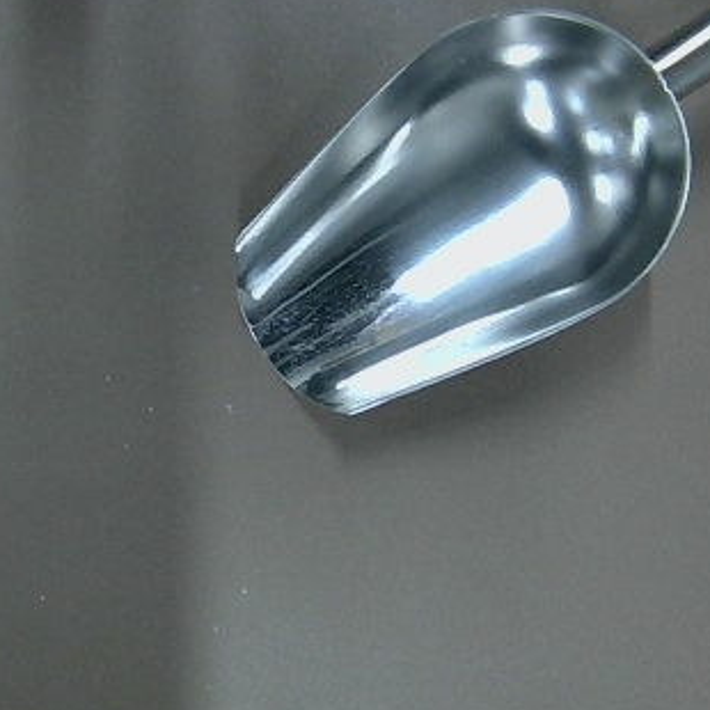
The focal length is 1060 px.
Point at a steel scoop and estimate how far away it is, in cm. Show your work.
Location: (472, 211)
Edges: (516, 11), (681, 213)
Size in the image = √((681 - 516)² + (213 - 11)²) = 261 px
Real size ≈ 7.9 cm
Depth = focal length × real size / size in the image = 1060 × 7.9 / 261 = 32.1 cm
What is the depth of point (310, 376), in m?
0.348
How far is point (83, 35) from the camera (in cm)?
37.4
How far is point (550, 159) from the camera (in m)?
0.329
